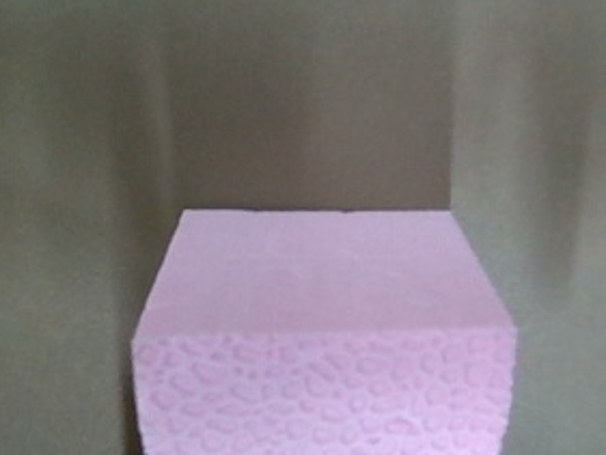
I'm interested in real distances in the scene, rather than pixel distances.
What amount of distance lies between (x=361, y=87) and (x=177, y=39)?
39 mm

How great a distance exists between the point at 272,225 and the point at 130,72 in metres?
0.044

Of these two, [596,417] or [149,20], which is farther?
[596,417]

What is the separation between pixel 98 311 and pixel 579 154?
0.377 feet

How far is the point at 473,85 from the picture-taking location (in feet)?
0.590

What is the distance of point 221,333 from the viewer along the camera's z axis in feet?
0.403

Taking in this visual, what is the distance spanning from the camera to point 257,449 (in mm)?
128

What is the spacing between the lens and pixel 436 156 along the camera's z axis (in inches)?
7.30

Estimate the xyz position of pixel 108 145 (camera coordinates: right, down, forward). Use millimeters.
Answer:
(-41, -18, 189)

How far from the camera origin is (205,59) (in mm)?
182

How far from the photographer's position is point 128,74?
184mm

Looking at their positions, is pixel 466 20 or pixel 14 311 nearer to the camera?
pixel 466 20

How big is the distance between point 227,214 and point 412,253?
0.161 feet

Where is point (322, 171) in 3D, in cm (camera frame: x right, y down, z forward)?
(0.5, -1.3, 18.8)

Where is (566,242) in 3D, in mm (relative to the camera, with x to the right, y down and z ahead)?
(62, 4, 190)

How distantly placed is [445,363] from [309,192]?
0.074m

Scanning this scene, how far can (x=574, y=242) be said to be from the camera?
0.623ft

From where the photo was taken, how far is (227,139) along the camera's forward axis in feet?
0.613

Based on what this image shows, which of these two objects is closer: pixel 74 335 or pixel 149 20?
pixel 149 20

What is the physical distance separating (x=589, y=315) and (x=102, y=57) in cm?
12.5

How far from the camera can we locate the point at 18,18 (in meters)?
0.181
